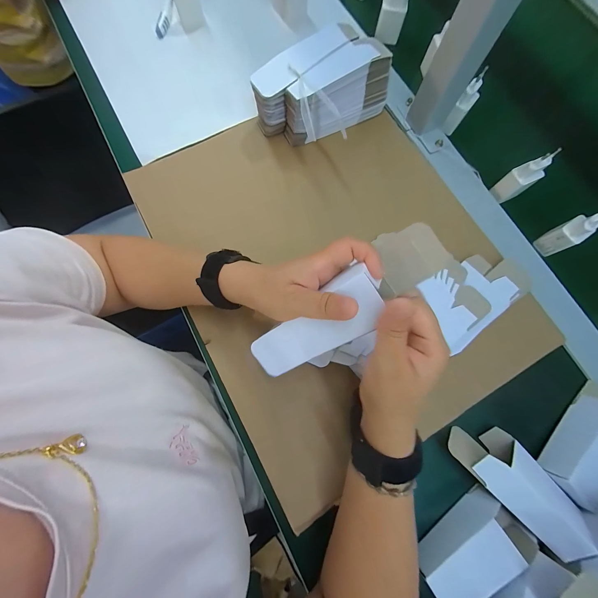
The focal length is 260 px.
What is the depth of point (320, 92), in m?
0.315
